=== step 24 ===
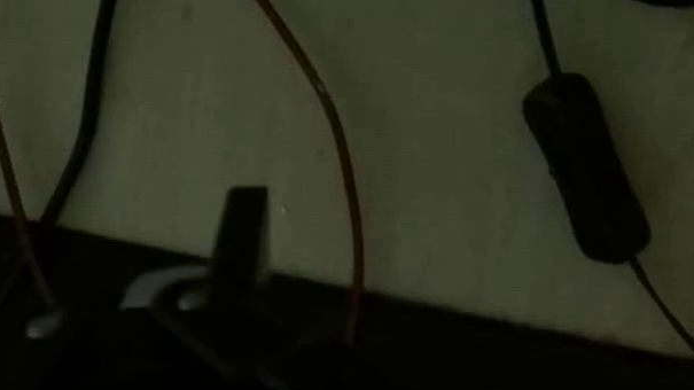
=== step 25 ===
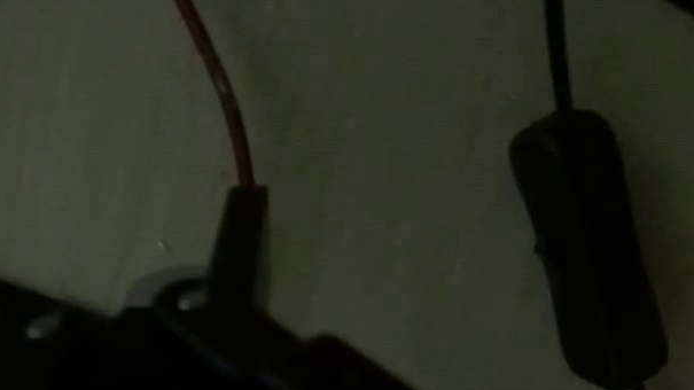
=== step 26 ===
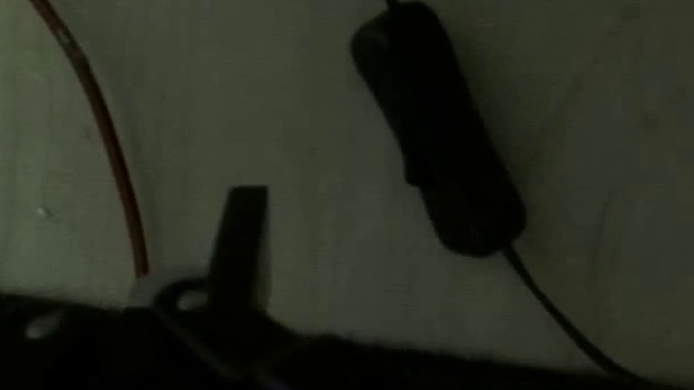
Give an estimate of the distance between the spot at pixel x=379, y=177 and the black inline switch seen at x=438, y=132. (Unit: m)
0.026

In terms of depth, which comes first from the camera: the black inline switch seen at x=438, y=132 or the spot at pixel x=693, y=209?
black inline switch seen at x=438, y=132

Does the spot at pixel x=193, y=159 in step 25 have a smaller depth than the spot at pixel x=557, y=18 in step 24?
yes

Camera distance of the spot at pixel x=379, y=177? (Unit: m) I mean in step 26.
0.201

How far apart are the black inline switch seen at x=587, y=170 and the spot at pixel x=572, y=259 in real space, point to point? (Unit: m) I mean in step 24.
0.039

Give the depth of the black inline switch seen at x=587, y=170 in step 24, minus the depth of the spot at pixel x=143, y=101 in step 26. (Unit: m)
0.053

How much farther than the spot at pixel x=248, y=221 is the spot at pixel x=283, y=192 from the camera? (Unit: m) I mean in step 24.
0.127

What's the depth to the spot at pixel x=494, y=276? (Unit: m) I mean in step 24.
0.274

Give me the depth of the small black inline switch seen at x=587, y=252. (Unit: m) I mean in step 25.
0.168

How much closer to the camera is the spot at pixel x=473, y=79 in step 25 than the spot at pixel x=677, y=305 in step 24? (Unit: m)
0.098

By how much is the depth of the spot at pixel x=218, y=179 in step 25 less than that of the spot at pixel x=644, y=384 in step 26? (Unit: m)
0.029

